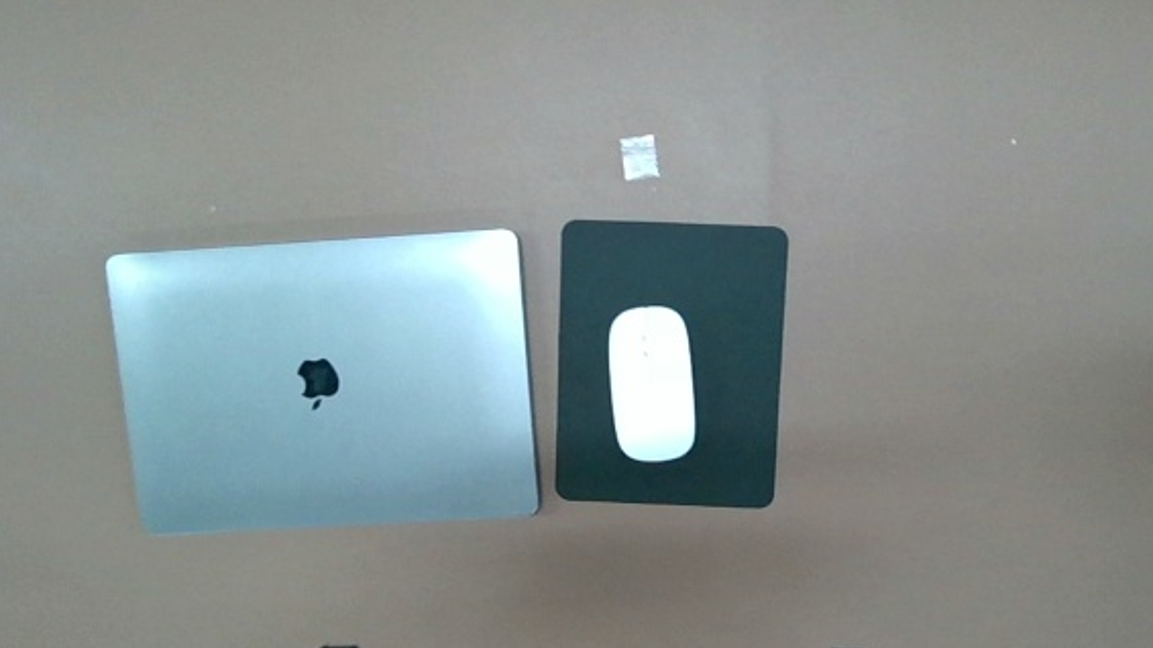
Before the grasp: does the mouse at (x=650, y=371) fit within a 4 cm grip aperture? True or false?
=> false
Next: overall length of the mouse at (x=650, y=371).
=> about 11.2 cm
What's the distance to the mouse at (x=650, y=371) from the camera position?
=> about 56.1 cm
